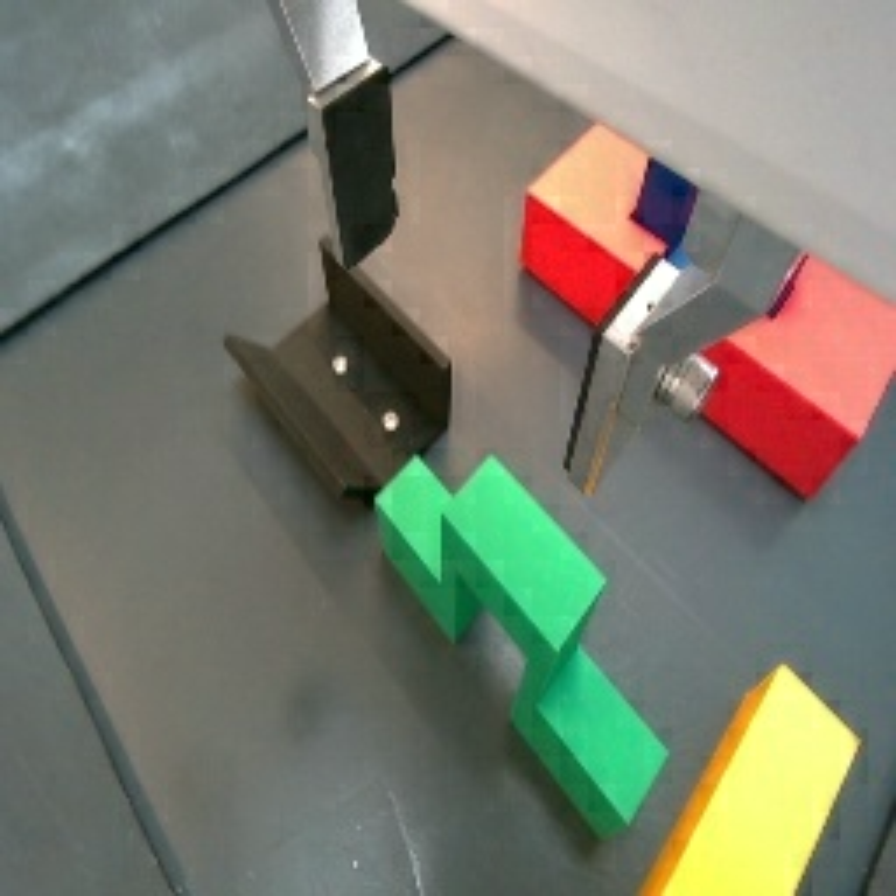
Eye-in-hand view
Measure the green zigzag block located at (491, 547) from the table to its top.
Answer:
around 0.100 meters
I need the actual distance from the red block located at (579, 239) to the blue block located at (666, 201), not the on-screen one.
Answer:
around 0.057 meters
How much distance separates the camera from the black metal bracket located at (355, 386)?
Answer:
around 0.369 meters
